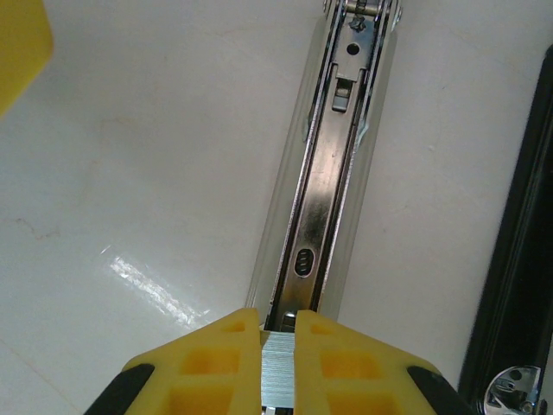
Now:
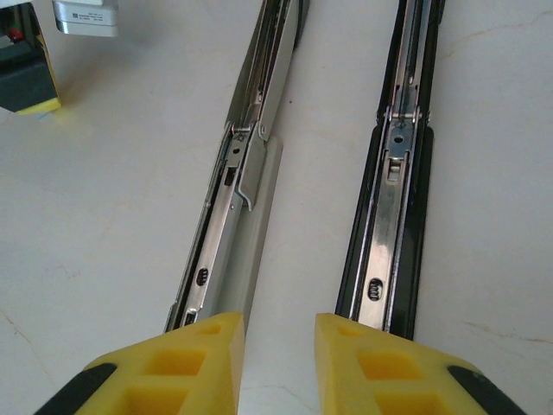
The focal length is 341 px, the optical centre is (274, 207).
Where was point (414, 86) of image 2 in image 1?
out of view
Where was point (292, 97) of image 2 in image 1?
out of view
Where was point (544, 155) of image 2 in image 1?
out of view
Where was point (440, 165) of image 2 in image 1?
out of view
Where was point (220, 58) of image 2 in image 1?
out of view
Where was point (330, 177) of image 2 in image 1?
[471, 110]
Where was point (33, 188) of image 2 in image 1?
out of view
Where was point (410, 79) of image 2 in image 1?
out of view
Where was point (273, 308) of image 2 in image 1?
[378, 292]
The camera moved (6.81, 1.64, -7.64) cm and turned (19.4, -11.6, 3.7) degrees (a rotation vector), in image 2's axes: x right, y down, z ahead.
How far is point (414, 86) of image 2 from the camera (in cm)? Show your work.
Match in image 1: out of view, so can't triangulate
Depth by eye: about 16.7 cm
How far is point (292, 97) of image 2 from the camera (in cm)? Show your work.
Match in image 1: out of view, so can't triangulate
Depth by eye: about 22.4 cm
